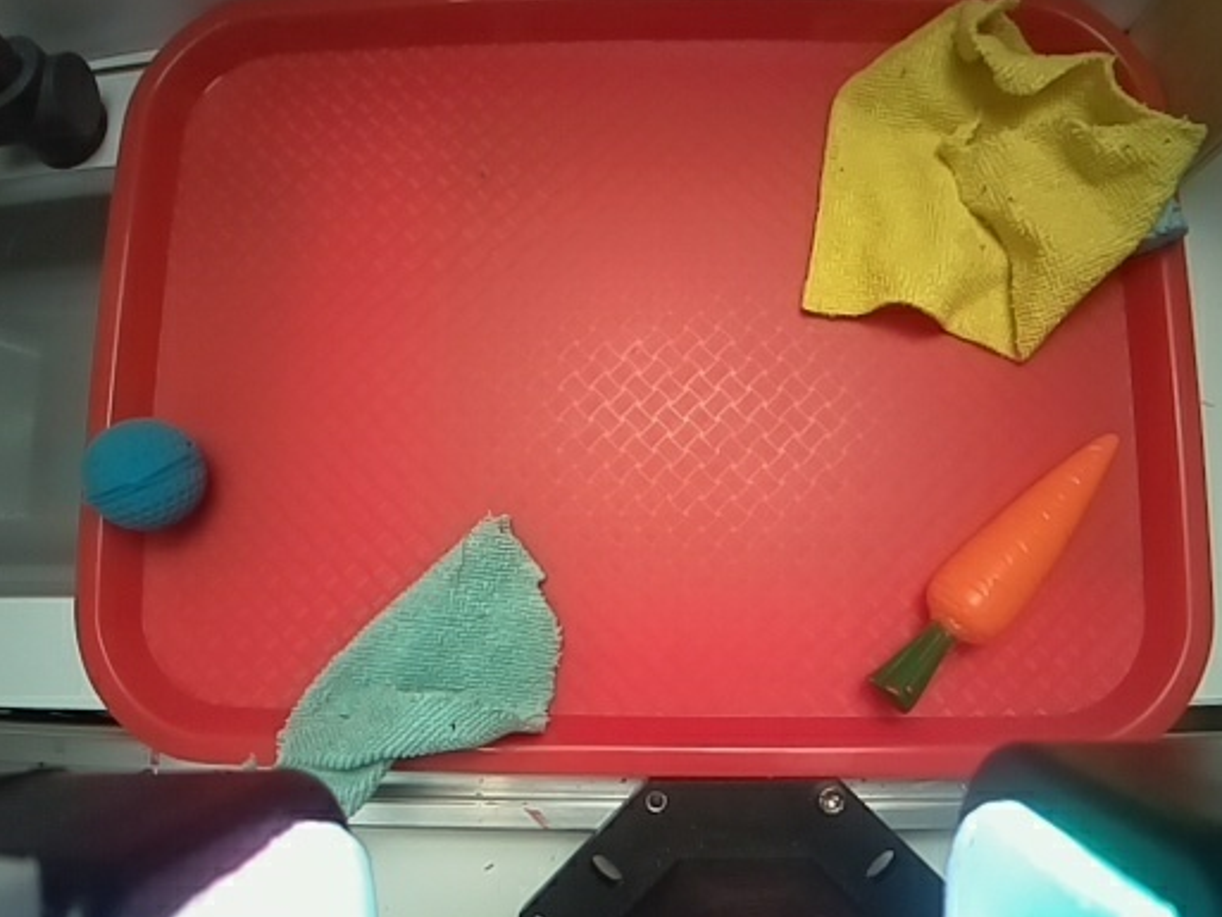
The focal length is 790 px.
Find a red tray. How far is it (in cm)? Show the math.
Position in the image: (625, 382)
Opposite edges: (93, 371), (1194, 382)
Size in pixels = sqrt((1194 - 93)^2 + (382 - 371)^2) = 1101 px
True size: about 47.1 cm
Distance = focal length * true size / size in pixels = 790 * 47.1 / 1101 = 33.8 cm
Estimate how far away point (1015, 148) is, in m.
0.325
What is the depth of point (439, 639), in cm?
31.6
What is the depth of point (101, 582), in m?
0.321
